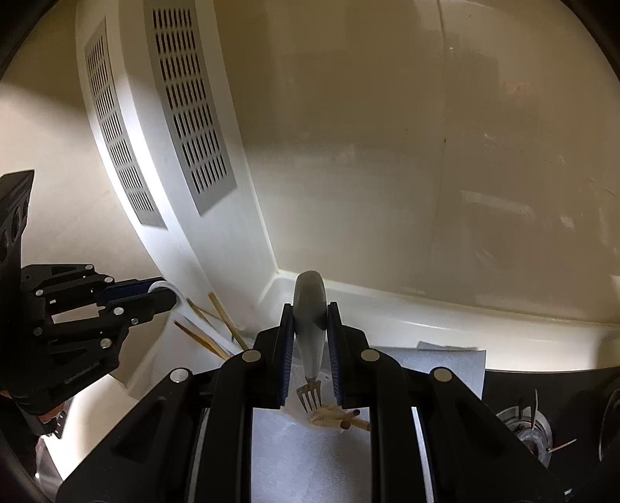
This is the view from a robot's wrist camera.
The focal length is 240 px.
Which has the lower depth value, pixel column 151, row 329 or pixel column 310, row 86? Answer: Pixel column 310, row 86.
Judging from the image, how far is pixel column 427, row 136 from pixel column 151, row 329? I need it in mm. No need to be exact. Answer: About 496 mm.
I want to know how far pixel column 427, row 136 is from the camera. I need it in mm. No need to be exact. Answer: About 202 mm.
